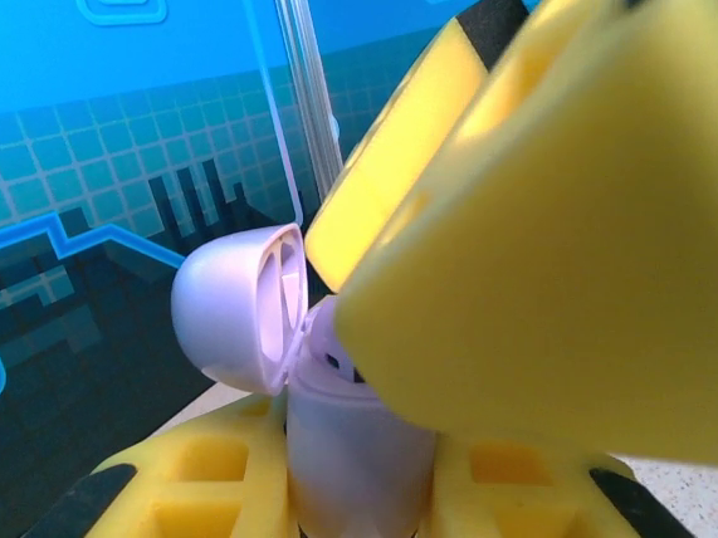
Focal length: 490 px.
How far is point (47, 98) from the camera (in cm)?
51.2
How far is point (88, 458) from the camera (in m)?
0.543
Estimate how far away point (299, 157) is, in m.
0.824
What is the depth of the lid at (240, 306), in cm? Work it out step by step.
Real span: about 2.6 cm
Endpoints: (240, 233), (240, 389)
Apparent span = 389 - 233 = 156 px
Distance = focal length * real span / apparent span = 490 * 2.6 / 156 = 8.2 cm
